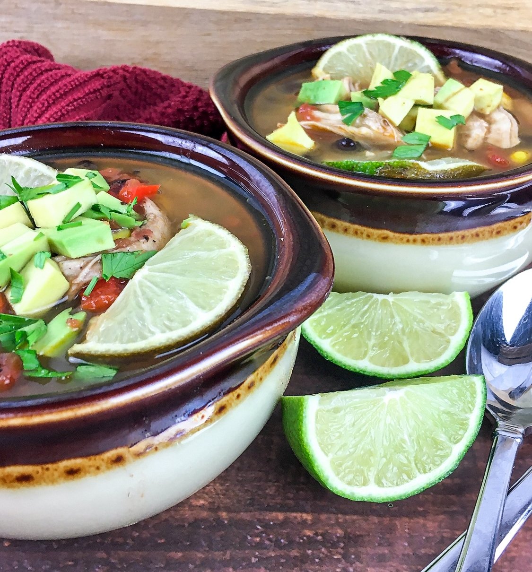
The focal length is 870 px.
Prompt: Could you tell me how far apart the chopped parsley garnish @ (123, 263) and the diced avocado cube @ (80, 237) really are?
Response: about 1.4 centimeters

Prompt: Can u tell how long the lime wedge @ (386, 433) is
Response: about 5.5 centimeters

